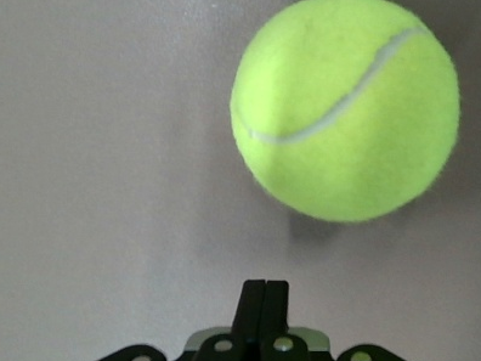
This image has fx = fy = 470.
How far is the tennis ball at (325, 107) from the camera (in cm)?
13.6
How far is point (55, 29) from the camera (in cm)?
16.4
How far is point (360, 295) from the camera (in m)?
0.20
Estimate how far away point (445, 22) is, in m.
0.15
